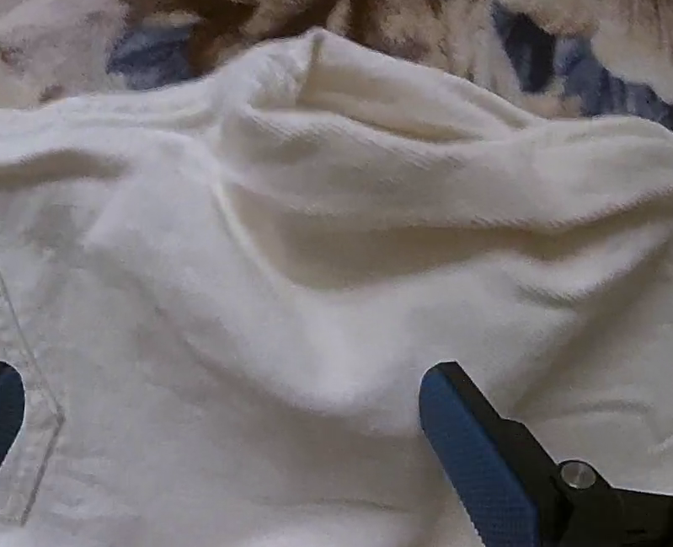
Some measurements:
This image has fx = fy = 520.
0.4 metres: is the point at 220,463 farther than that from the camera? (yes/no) No.
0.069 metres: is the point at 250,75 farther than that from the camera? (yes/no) Yes.
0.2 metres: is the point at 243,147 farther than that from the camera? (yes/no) No.
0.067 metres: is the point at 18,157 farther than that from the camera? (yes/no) Yes.
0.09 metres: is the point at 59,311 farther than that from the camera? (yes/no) Yes.
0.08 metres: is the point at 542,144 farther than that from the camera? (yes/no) Yes.
